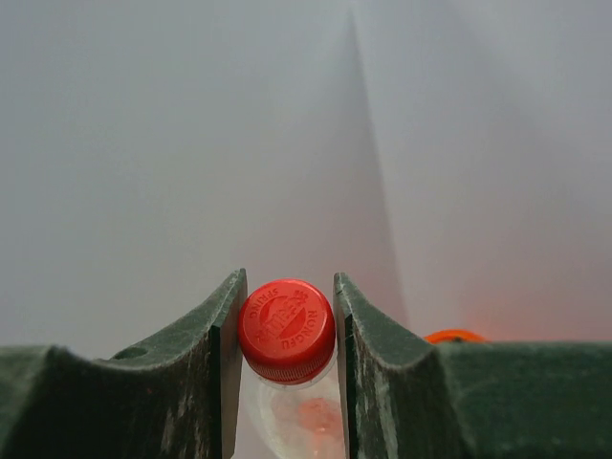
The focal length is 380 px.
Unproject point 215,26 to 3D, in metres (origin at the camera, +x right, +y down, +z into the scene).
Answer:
(-0.145, -0.319, 0.575)

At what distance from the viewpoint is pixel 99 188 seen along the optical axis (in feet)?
1.82

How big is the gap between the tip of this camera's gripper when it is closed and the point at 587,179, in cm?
36.2

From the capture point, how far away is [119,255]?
575 millimetres

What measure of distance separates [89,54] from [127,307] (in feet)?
1.23

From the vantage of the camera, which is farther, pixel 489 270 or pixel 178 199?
pixel 178 199

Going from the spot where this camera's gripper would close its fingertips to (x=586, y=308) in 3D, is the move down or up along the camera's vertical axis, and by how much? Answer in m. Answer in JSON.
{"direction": "down", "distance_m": 0.063}

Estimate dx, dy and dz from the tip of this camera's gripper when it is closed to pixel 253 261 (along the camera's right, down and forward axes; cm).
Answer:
(-8.9, 3.1, 49.6)

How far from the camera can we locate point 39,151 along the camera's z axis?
52.2cm

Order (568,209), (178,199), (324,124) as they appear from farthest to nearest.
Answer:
(324,124), (178,199), (568,209)

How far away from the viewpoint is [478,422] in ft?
0.10

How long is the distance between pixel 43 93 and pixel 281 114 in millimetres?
341

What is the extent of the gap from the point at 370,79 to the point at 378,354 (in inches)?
24.94

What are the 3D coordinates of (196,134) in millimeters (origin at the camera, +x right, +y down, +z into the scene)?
(-177, -154, 587)

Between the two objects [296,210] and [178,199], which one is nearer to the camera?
[178,199]

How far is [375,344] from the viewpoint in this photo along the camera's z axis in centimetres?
7.8

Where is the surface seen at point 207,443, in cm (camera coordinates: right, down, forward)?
(-2.3, 4.7, 8.3)

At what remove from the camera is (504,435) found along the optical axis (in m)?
0.03

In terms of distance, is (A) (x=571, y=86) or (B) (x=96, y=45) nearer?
(A) (x=571, y=86)

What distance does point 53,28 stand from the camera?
50.5cm

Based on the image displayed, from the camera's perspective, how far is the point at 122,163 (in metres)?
0.56

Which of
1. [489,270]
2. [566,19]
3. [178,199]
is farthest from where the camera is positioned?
[178,199]

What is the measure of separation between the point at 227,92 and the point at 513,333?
55.5 centimetres

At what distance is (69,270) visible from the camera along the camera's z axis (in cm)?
55.4

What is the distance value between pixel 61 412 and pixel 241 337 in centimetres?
7.7

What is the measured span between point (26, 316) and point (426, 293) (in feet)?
2.10

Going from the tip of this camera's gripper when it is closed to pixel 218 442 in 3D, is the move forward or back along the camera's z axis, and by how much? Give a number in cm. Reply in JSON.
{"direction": "back", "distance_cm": 5.9}
